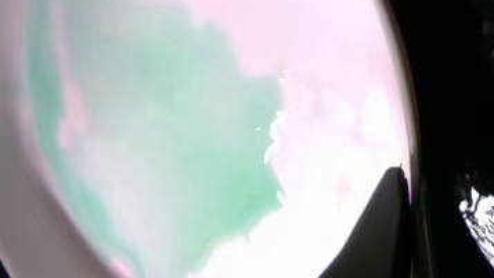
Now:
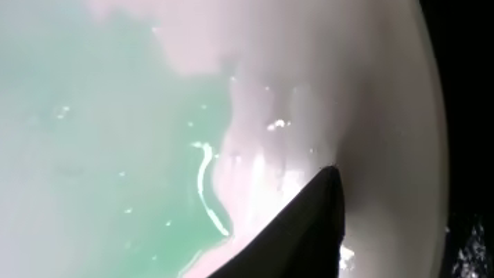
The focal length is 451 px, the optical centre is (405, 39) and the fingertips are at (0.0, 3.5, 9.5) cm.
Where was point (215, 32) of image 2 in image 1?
[272, 45]
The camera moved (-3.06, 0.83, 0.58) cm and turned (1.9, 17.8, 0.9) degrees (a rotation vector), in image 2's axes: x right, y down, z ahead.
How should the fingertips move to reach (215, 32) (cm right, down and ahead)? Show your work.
Match in image 1: (272, 45)
Lens distortion: small
With the camera's turn undone = (272, 45) rotated by (-1.9, -17.8, -0.9) degrees = (98, 66)
Parallax in x = 98 - 215 = -117 px
Pixels from centre = 98 - 405 = -307 px
Depth = (focal length · move right - pixels from centre · move ahead) / parallax = (451 · (-3.06) - (-307) · 0.58) / (-117) = (-1380.06 - (-178.06)) / (-117) = -1202 / (-117) = 10.3 cm
Right of the camera = (x - centre x) · depth / focal length = (215 - 405) · 10.3 / 451 = -4.3 cm
Down from the camera = (y - centre y) · depth / focal length = (32 - 39) · 10.3 / 451 = -0.2 cm
From the fingertips = (right, down, depth) - fingertips = (-4.3, -0.2, 10.3) - (0.0, 3.5, 9.5) = (-4.3, -3.7, 0.8) cm
If I closed now, would that point be between the fingertips? no
